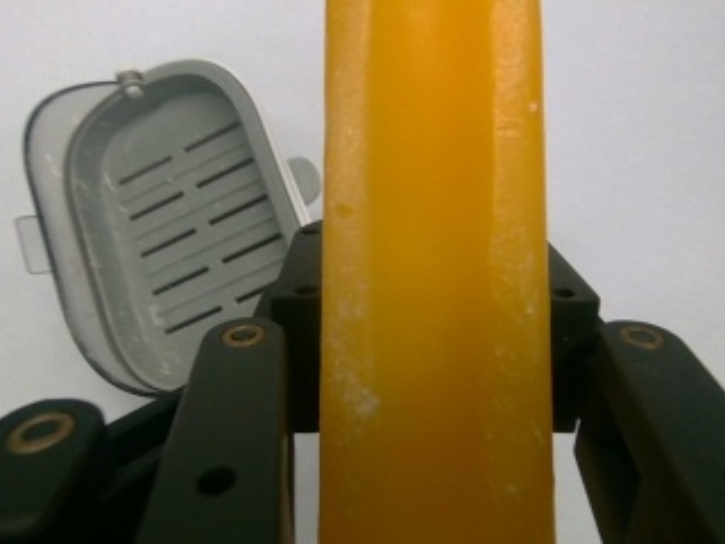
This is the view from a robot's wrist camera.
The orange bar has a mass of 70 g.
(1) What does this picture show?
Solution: A black gripper holds a long, translucent orange bar that looks like soap, with an open grey slotted dish on a white surface behind it.
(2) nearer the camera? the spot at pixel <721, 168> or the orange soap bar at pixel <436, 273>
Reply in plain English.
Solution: the orange soap bar at pixel <436, 273>
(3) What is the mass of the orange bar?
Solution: 70 g
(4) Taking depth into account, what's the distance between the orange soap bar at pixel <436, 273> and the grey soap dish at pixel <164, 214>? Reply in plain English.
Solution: Looks like 157 mm.
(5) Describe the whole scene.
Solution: A yellow-orange bar with pale, worn-looking marks runs up the middle of the view, between the black jaws of a gripper. Behind it to the left, a grey dish with rounded corners and rows of slots lies on a plain white surface. The area to the right of the bar is empty apart from part of the gripper.
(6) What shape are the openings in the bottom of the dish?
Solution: Long, narrow slots
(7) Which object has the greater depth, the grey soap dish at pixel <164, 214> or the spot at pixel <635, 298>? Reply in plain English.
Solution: That's the spot at pixel <635, 298>.
